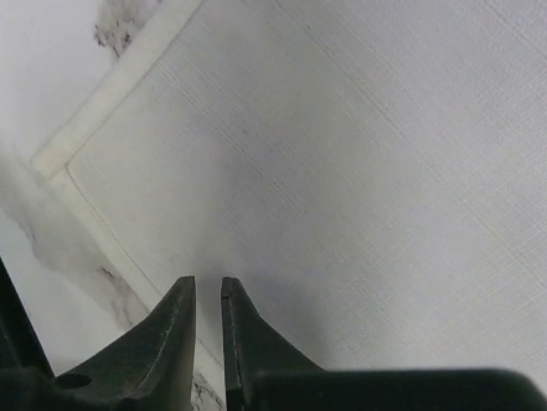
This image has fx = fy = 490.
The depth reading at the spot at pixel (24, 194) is 162mm.
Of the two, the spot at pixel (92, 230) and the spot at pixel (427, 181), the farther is the spot at pixel (92, 230).
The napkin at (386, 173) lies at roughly 140mm from the camera.
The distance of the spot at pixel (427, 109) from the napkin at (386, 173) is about 20mm.
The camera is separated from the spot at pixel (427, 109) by 136mm.
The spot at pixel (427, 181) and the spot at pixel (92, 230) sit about 107mm from each other.
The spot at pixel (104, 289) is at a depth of 163mm.
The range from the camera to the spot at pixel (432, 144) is 137mm.
